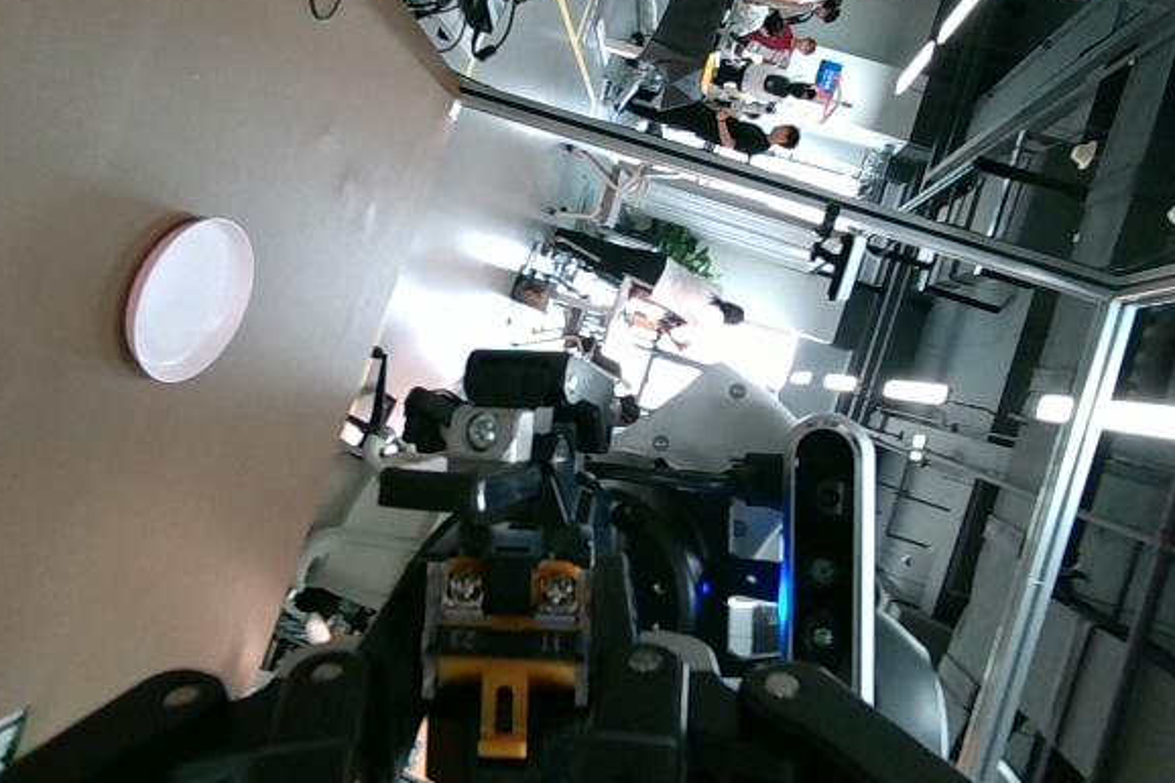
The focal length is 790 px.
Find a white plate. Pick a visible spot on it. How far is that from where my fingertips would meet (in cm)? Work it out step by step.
Where the fingertips would meet: at (514, 601), depth ≈ 16.4 cm
White plate: at (188, 295), depth ≈ 84.8 cm
Forward = object depth − fingertip depth = 84.8 − 16.4 = 68.4 cm
Right of the fingertips ≈ -39.6 cm
Down from the fingertips ≈ -7.0 cm
Distance = √(forward² + right² + down²) = √(68.4² + (-39.6)² + (-7.0)²) = 79.3 cm
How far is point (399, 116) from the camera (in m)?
1.240
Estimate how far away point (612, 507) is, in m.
0.255
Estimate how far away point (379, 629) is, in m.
0.130
